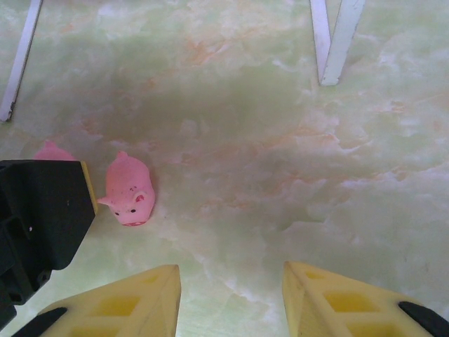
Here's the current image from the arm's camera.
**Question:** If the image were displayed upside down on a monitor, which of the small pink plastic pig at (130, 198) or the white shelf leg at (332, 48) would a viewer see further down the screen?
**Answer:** the white shelf leg

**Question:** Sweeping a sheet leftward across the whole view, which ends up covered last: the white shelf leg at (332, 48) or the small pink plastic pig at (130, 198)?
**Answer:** the small pink plastic pig

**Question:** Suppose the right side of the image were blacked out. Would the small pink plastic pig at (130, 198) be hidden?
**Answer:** no

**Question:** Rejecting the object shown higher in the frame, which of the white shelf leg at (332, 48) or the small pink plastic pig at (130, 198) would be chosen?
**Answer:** the small pink plastic pig

